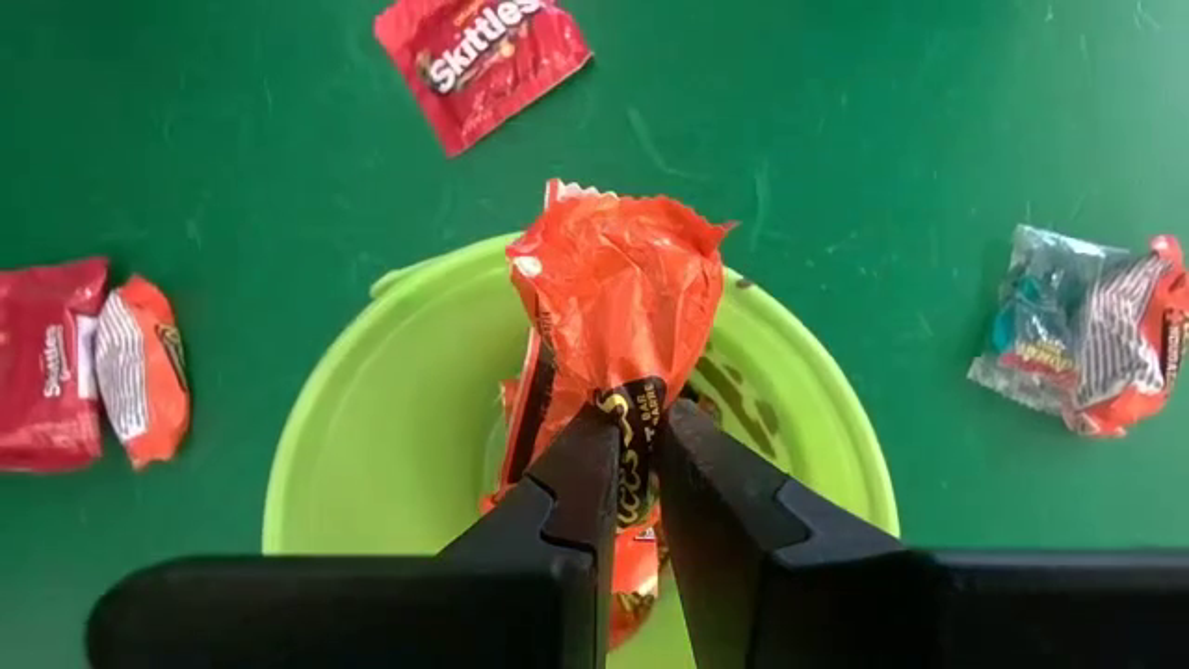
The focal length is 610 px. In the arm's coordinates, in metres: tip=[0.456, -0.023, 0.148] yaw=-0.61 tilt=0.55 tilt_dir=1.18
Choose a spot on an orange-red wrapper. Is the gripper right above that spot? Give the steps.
Orange-red wrapper: pixel (623, 300)
Going straight down, the gripper lands at: (662, 437)
Error right in the image ≈ -0.005 m
Error up in the image ≈ 0.023 m
Image right, in the arm's axes = (cos(yaw), sin(yaw)) = (cos(-0.61), sin(-0.61)) = (0.820, -0.573)
Image up, in the arm's axes = (-sin(yaw), cos(yaw)) = (0.573, 0.820)
Move = error right × image right + error up × image up = -0.005 × (0.820, -0.573) + 0.023 × (0.573, 0.820) = (0.009, 0.022) m
New position = tip + move = (0.456, -0.023) + (0.009, 0.022) = (0.465, -0.001) m
Distance to move = √(0.009² + 0.022²) = 0.024 m
Lined up (within 0.02 m)? 0.024 ≥ 0.02, so no
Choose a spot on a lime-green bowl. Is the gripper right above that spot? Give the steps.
Lime-green bowl: pixel (374, 467)
Going straight down, the gripper lands at: (662, 437)
Error right in the image ≈ -0.083 m
Error up in the image ≈ -0.009 m
Image right, in the arm's axes = (cos(yaw), sin(yaw)) = (cos(-0.61), sin(-0.61)) = (0.820, -0.573)
Image up, in the arm's axes = (-sin(yaw), cos(yaw)) = (0.573, 0.820)
Move = error right × image right + error up × image up = -0.083 × (0.820, -0.573) + (-0.009) × (0.573, 0.820) = (-0.073, 0.040) m
New position = tip + move = (0.456, -0.023) + (-0.073, 0.040) = (0.383, 0.017) m
Distance to move = √((-0.073)² + 0.040²) = 0.083 m
Lined up (within 0.02 m)? 0.083 ≥ 0.02, so no
